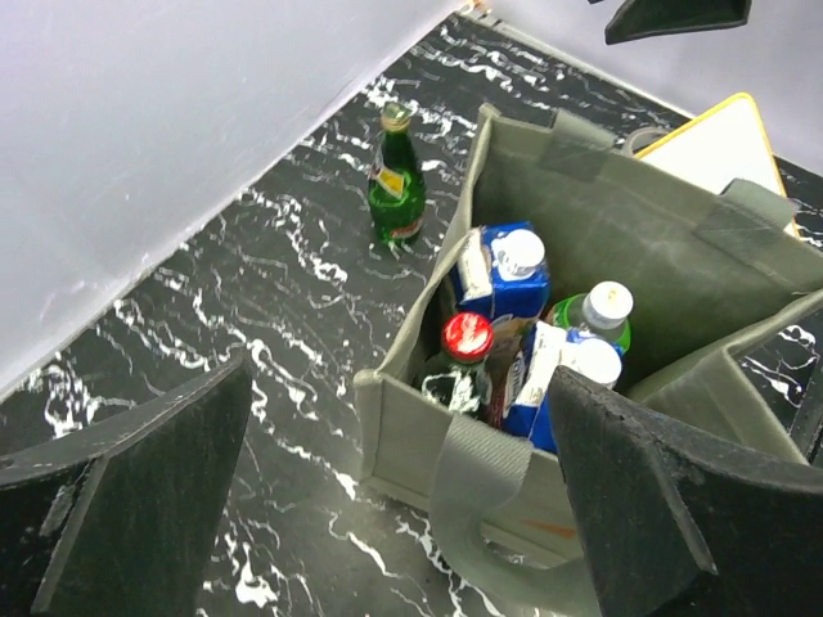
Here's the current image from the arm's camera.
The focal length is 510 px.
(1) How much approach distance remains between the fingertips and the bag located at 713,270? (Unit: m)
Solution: The bag located at 713,270: 0.156m.
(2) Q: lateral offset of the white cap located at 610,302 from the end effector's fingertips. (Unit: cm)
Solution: Close to 14.7cm right.
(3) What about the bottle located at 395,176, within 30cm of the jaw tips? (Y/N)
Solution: N
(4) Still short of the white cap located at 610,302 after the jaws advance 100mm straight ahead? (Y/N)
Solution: Y
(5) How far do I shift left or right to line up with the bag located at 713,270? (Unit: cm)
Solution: It comes to 20.8cm right.
